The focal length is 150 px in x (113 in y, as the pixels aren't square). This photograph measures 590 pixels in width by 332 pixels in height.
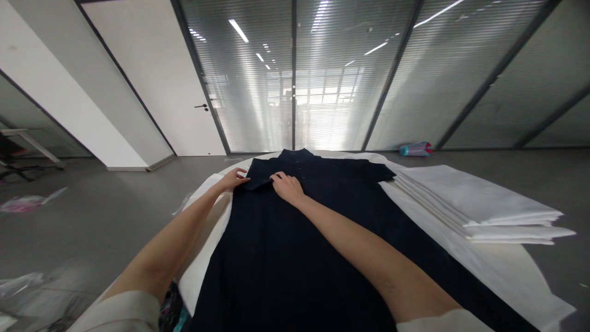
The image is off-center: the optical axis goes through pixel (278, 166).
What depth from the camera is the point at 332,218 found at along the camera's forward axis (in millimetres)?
304

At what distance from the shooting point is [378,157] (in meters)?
0.619

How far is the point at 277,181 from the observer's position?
43.3 cm

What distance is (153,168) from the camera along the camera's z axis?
2301 mm

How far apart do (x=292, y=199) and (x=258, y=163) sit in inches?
11.00

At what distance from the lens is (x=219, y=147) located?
229.9 centimetres

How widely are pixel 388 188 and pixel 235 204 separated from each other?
1.514 ft

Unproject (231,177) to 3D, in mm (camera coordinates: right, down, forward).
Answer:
(-146, 45, 454)

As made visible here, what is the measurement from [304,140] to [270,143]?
58.96 inches

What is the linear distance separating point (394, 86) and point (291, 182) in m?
2.677

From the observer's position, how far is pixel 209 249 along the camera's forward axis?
297mm

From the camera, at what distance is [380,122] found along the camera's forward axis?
2.039m

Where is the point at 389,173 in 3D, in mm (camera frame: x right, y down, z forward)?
(393, 36, 515)

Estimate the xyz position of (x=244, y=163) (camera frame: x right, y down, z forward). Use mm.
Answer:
(-151, -14, 663)

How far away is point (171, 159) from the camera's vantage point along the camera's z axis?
2.578 meters

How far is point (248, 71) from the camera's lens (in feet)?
9.480

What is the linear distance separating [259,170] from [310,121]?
3.977m

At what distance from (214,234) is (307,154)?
529mm
